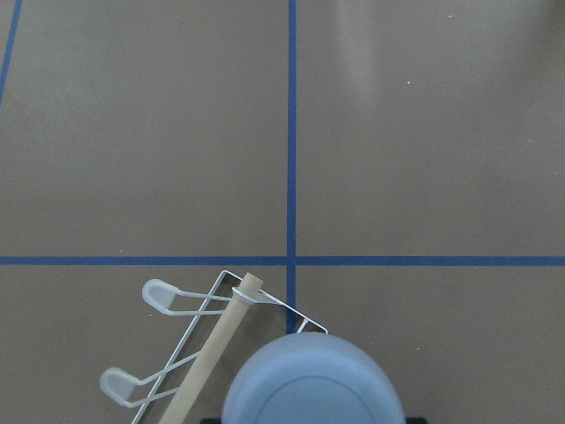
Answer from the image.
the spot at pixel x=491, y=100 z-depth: 0.47 metres.
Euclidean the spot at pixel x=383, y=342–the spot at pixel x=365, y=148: 0.22 metres.
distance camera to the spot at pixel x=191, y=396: 0.27 metres.
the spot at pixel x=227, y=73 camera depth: 0.52 metres.
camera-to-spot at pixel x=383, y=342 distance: 0.43 metres.
